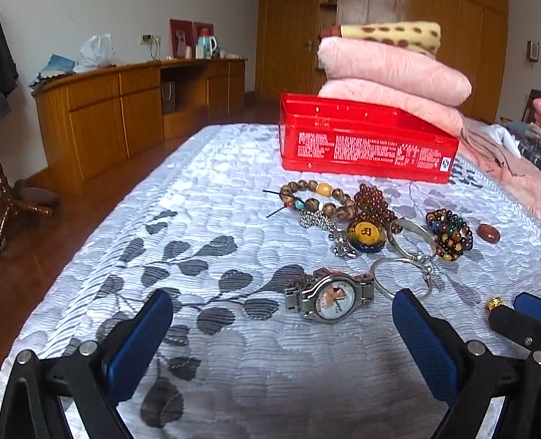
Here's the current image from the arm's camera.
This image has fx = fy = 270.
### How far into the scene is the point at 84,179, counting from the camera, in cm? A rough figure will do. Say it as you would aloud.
One hundred twenty-five centimetres

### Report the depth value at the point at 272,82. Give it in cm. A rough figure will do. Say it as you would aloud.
Three hundred eighty-five centimetres

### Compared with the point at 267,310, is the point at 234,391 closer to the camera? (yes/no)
Yes

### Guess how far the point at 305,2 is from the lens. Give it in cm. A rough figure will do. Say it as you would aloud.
Three hundred one centimetres

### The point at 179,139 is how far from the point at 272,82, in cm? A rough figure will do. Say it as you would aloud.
Two hundred sixty centimetres

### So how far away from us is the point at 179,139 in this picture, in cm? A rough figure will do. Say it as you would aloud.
One hundred ninety centimetres

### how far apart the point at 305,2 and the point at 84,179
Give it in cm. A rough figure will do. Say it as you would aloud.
Three hundred eighty-two centimetres

